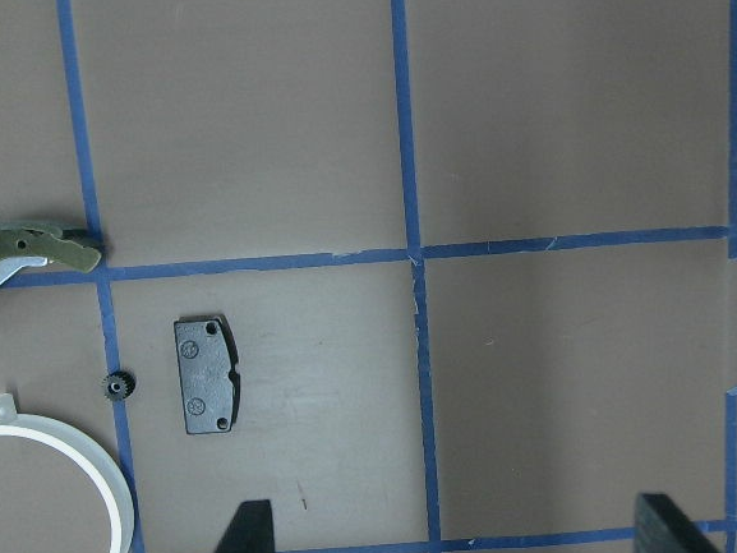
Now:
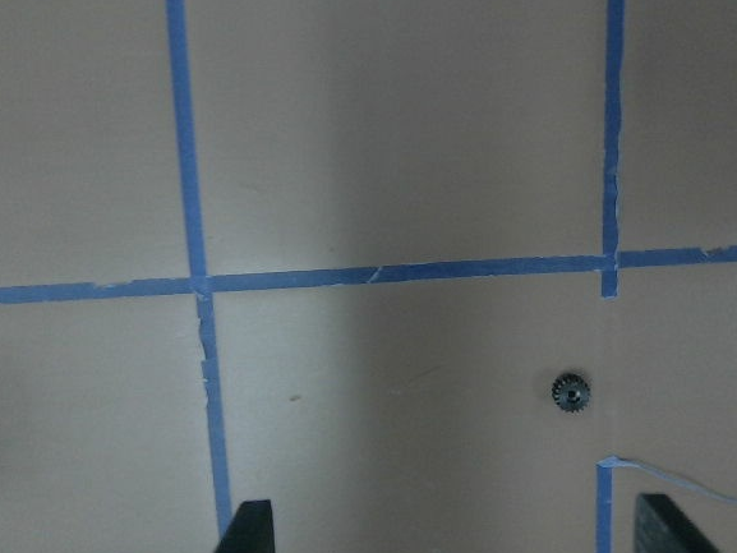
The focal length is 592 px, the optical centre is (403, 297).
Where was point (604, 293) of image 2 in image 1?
[730, 255]
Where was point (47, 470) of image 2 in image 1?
[286, 405]
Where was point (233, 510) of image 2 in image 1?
[435, 432]
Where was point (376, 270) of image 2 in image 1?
[552, 239]
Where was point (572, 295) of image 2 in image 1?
[706, 257]
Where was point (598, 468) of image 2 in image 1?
[726, 396]
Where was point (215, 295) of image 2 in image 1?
[426, 261]
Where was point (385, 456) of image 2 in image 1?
[556, 389]
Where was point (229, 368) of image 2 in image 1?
[435, 319]
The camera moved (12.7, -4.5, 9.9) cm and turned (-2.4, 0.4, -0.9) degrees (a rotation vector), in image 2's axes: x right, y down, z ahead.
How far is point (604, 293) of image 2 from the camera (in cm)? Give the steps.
Match in image 1: (730, 255)
Lens distortion: small
With the camera's turn undone = (730, 255) rotated by (2.4, -0.4, 0.9) degrees = (727, 235)
Disparity in x = 727 - 604 = 123 px
Pixels from centre = 727 - 403 = 324 px
Depth = (focal length * move right - pixels from centre * move ahead) / disparity = (592 * 12.7 - 324 * 9.9) / 123 = (7518.4 - 3207.6) / 123 = 4310.8 / 123 = 35.0 cm
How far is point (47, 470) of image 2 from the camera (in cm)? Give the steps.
Match in image 1: (286, 405)
Lens distortion: small
With the camera's turn undone = (286, 405) rotated by (2.4, -0.4, 0.9) degrees = (281, 378)
Disparity in x = 281 - 47 = 234 px
Pixels from centre = 281 - 403 = -122 px
Depth = (focal length * move right - pixels from centre * move ahead) / disparity = (592 * 12.7 - (-122) * 9.9) / 234 = (7518.4 - (-1207.8)) / 234 = 8726.2 / 234 = 37.3 cm
